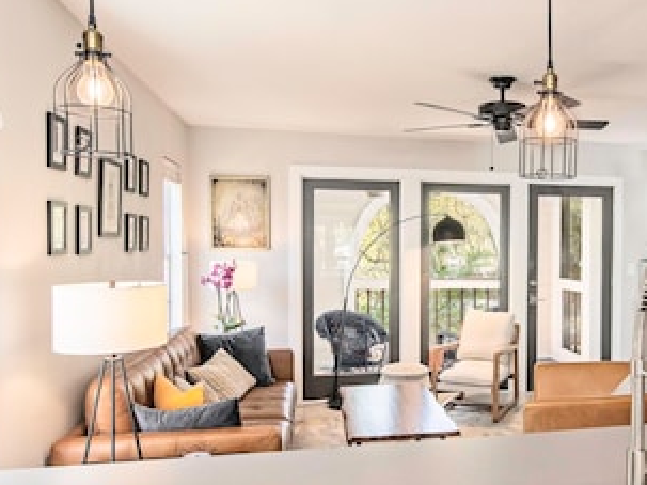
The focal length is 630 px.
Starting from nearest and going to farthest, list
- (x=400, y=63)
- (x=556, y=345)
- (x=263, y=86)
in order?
1. (x=400, y=63)
2. (x=263, y=86)
3. (x=556, y=345)

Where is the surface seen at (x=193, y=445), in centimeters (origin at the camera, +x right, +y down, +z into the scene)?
(-50, 83, 272)

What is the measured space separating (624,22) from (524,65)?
79 cm

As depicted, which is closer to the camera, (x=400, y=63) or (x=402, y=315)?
(x=400, y=63)

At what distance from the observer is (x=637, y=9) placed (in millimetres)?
2592

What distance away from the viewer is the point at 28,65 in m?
2.82

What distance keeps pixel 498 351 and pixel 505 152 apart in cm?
208

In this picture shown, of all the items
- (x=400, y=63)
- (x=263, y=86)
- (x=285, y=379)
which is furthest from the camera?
(x=285, y=379)

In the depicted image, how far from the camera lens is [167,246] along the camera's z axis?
543cm

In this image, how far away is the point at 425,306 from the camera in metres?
6.03

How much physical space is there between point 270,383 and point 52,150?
2543 millimetres

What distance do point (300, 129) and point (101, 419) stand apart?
3502 mm

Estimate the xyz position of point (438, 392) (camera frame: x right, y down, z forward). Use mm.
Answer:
(1012, 1297, 5375)

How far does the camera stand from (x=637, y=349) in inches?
47.8

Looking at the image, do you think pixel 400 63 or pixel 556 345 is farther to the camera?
pixel 556 345

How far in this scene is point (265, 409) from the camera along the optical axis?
411 centimetres

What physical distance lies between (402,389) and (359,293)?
1.91 meters

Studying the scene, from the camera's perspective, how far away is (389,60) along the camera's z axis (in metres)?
3.60

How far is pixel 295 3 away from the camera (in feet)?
9.28

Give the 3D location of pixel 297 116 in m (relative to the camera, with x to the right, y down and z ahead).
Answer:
(-0.17, -1.03, 5.38)

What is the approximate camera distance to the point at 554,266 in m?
6.14

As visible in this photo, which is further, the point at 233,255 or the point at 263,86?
the point at 233,255

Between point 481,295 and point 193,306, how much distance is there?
265 cm
